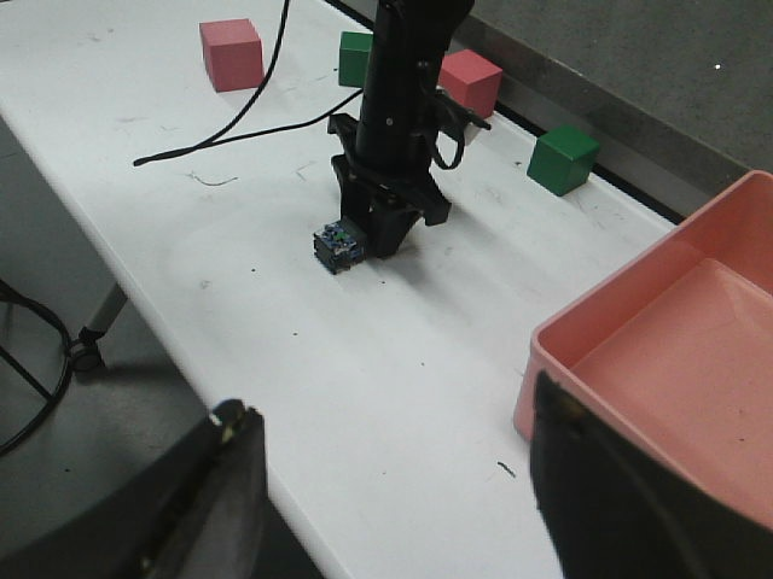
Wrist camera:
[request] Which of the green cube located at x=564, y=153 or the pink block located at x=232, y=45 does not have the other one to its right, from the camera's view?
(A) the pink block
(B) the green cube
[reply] B
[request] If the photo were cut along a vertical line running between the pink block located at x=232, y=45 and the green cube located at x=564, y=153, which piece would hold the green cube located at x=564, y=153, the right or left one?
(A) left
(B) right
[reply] B
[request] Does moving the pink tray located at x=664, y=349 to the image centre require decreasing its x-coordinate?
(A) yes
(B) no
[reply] A
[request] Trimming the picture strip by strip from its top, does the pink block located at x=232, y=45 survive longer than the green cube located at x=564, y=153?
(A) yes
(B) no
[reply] B
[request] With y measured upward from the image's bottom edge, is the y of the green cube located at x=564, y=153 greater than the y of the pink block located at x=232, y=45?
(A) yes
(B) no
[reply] B
